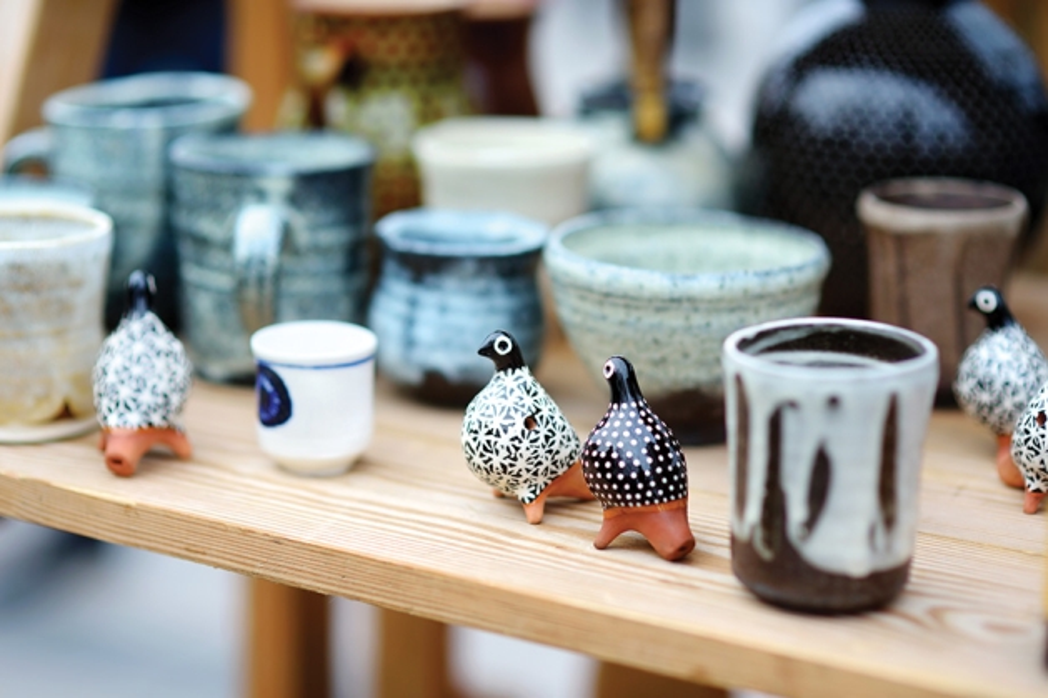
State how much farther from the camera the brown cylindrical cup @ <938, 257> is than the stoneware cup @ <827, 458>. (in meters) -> 0.192
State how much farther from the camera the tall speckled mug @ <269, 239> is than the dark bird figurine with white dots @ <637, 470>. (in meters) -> 0.140
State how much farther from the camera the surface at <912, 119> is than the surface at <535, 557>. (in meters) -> 0.190
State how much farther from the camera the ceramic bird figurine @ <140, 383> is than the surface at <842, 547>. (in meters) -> 0.131
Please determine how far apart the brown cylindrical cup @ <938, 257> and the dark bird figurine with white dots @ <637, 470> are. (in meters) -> 0.217
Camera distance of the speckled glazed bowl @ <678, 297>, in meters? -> 0.803
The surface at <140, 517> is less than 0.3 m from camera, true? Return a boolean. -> false
